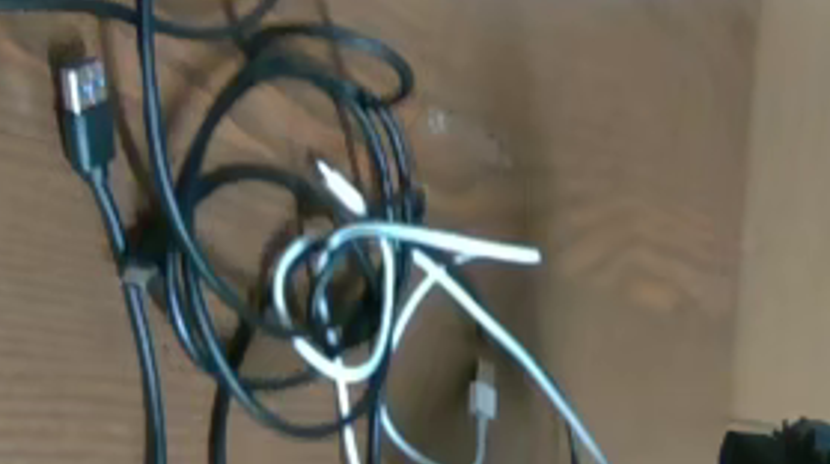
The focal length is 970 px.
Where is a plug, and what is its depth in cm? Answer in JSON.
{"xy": [78, 72], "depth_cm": 26.9}
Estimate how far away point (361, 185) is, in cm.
39.1
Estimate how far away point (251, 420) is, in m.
0.342
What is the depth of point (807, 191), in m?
0.833
